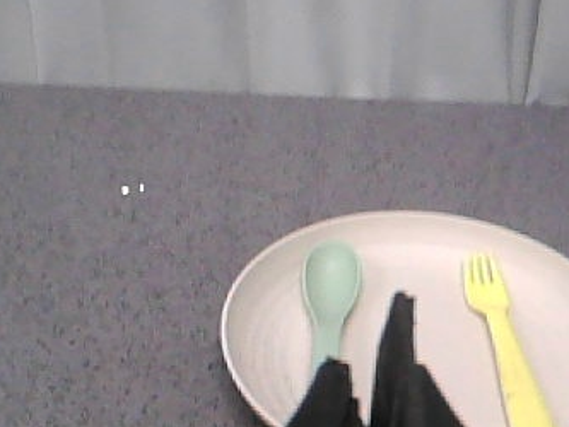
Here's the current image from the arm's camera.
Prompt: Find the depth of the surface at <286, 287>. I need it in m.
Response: Looks like 0.501 m.

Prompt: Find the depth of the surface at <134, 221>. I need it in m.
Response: Looks like 0.588 m.

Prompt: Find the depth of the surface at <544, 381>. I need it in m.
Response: Looks like 0.447 m.

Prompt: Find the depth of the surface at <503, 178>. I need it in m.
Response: Looks like 0.647 m.

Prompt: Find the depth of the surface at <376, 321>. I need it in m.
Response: Looks like 0.489 m.

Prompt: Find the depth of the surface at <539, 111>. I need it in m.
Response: Looks like 0.757 m.

